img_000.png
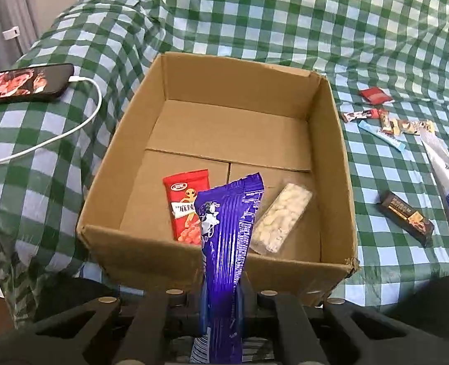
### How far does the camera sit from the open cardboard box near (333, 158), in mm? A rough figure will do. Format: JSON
{"answer_mm": 392}

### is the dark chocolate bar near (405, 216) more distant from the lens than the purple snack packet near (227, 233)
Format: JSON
{"answer": true}

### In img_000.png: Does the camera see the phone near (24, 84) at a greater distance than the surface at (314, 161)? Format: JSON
{"answer": false}

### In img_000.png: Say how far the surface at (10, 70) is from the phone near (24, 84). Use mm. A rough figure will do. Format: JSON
{"answer_mm": 71}

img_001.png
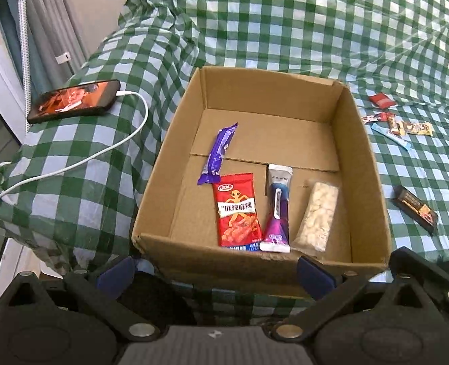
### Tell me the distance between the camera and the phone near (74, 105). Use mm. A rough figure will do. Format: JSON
{"answer_mm": 315}

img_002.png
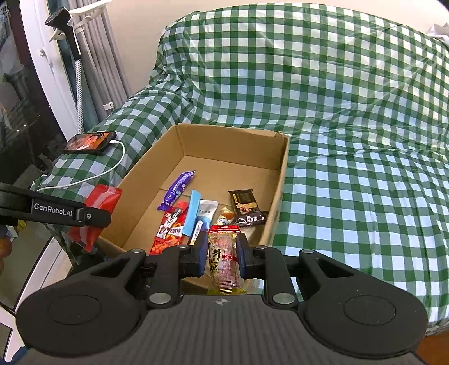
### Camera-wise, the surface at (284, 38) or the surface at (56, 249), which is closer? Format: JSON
{"answer": "surface at (284, 38)"}

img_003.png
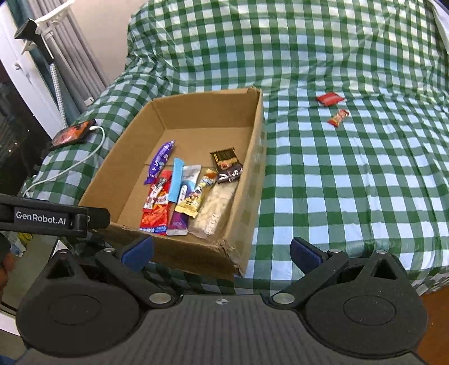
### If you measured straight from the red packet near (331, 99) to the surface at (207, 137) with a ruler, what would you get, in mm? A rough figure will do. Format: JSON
{"answer_mm": 372}

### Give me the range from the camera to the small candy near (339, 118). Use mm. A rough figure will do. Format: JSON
{"answer_mm": 456}

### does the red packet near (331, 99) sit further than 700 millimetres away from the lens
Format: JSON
{"answer": false}

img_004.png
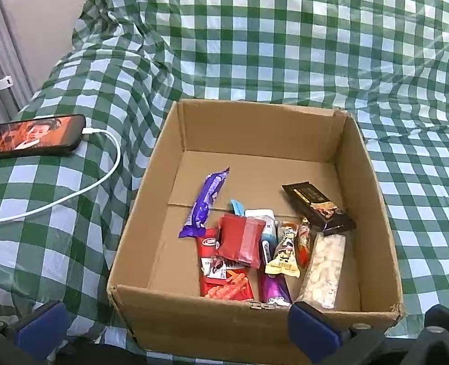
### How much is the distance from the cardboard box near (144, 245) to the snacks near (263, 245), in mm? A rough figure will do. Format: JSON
{"answer_mm": 148}

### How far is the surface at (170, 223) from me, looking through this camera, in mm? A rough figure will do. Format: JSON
{"answer_mm": 471}

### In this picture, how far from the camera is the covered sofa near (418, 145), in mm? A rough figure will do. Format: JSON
{"answer_mm": 655}

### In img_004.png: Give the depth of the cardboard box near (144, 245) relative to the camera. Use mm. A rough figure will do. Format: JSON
{"answer_mm": 385}

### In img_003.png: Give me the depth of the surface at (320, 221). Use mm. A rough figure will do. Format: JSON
{"answer_mm": 322}

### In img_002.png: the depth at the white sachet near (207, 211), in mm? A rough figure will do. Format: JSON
{"answer_mm": 421}

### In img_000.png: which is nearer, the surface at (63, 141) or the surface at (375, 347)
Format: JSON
{"answer": "surface at (375, 347)"}

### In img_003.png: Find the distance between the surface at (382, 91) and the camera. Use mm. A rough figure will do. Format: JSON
{"answer_mm": 489}

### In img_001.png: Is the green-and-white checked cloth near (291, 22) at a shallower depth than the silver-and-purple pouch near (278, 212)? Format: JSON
{"answer": false}

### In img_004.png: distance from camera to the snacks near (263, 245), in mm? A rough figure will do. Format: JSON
{"answer_mm": 423}

